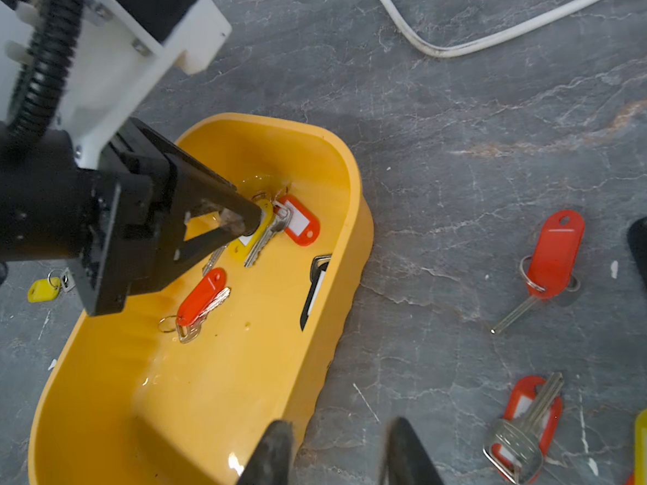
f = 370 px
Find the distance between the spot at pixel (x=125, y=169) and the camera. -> 0.155 meters
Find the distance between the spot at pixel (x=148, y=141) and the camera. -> 0.181 meters
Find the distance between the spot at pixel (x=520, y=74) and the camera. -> 0.242 meters
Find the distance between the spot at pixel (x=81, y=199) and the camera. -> 0.164 meters
